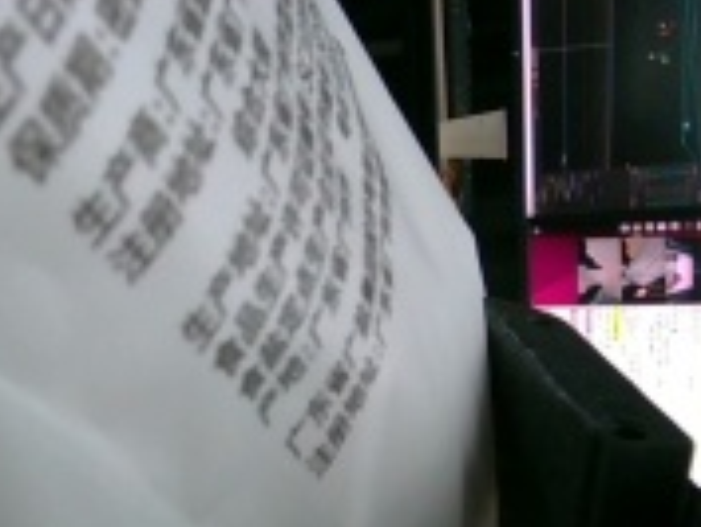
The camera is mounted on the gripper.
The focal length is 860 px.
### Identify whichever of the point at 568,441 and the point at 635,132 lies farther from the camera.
In this photo, of the point at 568,441 and the point at 635,132, the more distant one is the point at 635,132.

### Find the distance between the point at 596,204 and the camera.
Along the camera's viewing axis, the point at 596,204 is 3.03 m out.

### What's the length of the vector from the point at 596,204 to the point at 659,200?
Between the point at 596,204 and the point at 659,200, the distance is 0.20 m.

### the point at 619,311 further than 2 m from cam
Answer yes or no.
yes

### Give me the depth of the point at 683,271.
From the lens, the point at 683,271 is about 2.99 m away.

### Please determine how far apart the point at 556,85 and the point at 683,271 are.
The point at 683,271 lies at a distance from the point at 556,85 of about 0.74 m.

